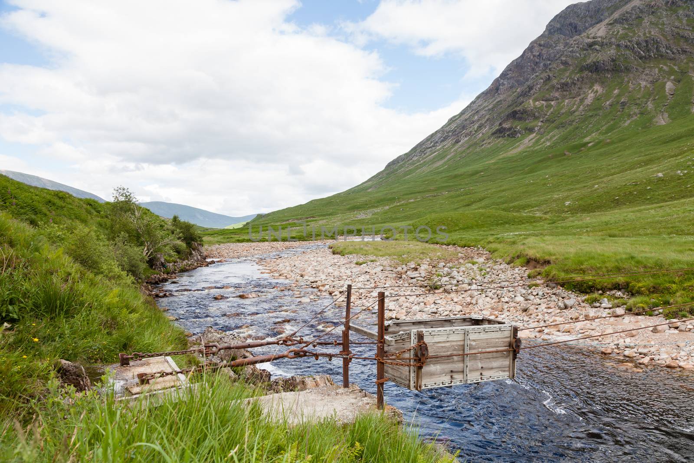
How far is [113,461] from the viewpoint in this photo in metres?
2.40

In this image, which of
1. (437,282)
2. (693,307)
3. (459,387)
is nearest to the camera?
(459,387)

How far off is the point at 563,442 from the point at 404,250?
33899 mm

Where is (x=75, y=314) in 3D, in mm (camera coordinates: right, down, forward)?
(-6917, 2123, 9422)

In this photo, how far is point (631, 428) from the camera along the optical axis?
995 centimetres

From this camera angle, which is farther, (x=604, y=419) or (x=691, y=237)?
(x=691, y=237)

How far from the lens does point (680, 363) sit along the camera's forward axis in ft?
43.0

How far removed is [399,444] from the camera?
5426mm

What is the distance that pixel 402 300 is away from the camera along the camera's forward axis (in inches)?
953

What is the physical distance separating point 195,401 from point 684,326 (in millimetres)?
19780

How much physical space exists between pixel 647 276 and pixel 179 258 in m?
45.9

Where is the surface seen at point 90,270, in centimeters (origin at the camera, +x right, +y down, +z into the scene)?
(-1166, 175, 1680)

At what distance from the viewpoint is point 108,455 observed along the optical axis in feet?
7.94

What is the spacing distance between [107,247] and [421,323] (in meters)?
21.4

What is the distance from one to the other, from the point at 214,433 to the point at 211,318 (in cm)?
1921

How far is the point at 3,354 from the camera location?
5.39 m

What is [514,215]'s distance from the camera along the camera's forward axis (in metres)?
69.2

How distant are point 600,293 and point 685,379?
8.52 m

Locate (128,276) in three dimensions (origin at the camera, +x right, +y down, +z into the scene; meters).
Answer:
(-11.99, 2.48, 20.28)

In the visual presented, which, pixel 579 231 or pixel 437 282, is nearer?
pixel 437 282

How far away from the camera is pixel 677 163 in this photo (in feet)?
242

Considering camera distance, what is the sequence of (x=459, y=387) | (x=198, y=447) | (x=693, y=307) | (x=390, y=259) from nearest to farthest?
1. (x=198, y=447)
2. (x=459, y=387)
3. (x=693, y=307)
4. (x=390, y=259)

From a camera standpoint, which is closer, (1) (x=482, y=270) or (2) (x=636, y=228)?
(1) (x=482, y=270)
